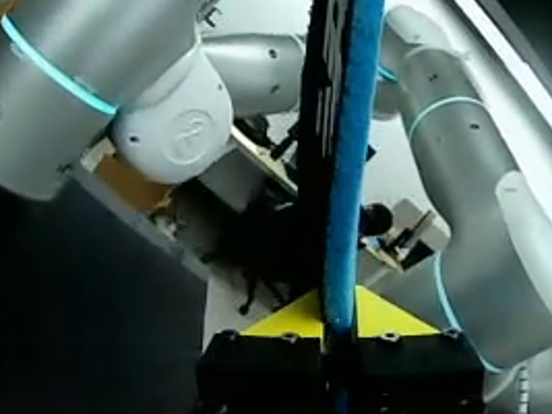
Input: please estimate depth for point (77,220)
(Unit: feet) A rough figure will do. Answer in JSON.
Output: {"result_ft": 3}
Input: farther from camera: point (191,398) or point (242,203)? Answer in JSON.
Output: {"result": "point (242,203)"}
Input: What is the range offset of point (180,222) behind point (27,34)? (Unit: feet) A rough figure will do. Answer in JSON.
Output: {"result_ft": 10}
Input: So how far away from us is point (519,112) in this picture? (Unit: feet) A rough figure will do. Answer in JSON.
Output: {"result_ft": 11}
Input: Looking at this photo, what's the depth of point (207,203)? (Unit: feet) A rough figure will do. Answer in JSON.
Output: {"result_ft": 10}
Input: Measure point (519,112) to point (191,398), straight line. (Unit: feet) A rough figure will do. Answer in JSON.
Output: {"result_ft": 12}
